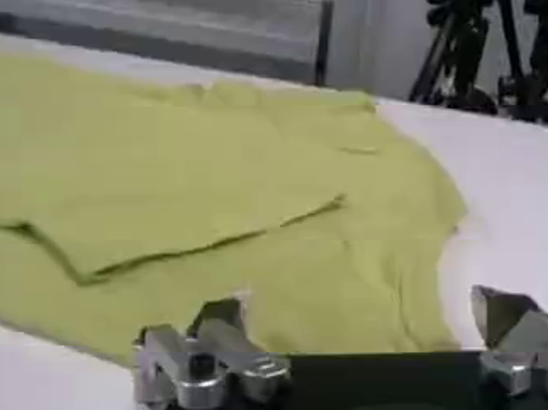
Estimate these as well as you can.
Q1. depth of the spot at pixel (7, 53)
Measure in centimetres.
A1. 58.2 cm.

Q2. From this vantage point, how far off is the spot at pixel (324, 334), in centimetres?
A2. 25.4 cm.

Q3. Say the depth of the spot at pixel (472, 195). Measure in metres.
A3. 0.384 m.

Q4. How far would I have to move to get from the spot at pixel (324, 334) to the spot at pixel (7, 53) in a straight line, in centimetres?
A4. 47.8 cm.

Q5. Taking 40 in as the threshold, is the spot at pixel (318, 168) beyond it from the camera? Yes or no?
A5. No.

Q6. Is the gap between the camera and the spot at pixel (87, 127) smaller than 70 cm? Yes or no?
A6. Yes.

